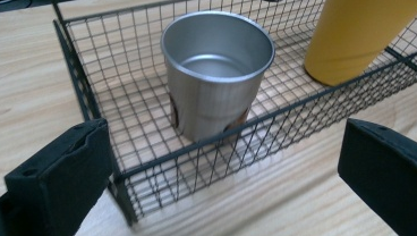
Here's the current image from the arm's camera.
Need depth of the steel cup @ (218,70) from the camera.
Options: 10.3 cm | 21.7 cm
21.7 cm
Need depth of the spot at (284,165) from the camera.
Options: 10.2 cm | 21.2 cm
21.2 cm
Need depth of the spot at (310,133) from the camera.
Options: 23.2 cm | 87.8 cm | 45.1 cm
23.2 cm
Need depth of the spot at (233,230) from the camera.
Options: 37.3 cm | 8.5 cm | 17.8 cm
17.8 cm
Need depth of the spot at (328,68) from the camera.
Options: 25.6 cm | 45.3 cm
25.6 cm
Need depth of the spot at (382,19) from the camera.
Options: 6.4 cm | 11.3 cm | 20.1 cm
20.1 cm
